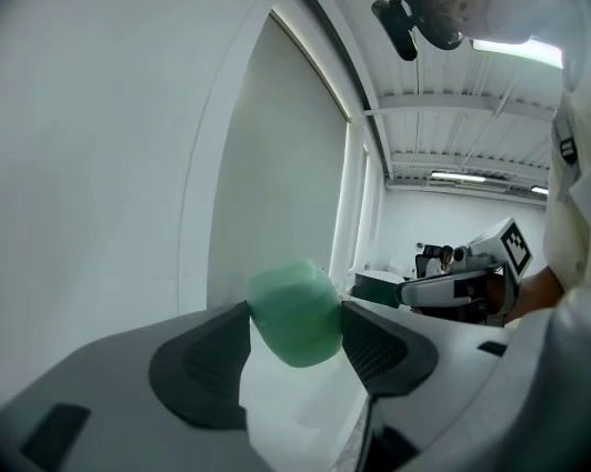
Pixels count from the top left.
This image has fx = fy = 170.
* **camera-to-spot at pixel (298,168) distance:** 1.056 metres
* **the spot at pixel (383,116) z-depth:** 1.793 metres
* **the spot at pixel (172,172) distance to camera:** 0.356 metres
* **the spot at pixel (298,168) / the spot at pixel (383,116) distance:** 1.825 metres
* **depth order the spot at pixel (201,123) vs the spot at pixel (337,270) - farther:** the spot at pixel (337,270)
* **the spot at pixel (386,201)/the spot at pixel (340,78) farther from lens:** the spot at pixel (386,201)
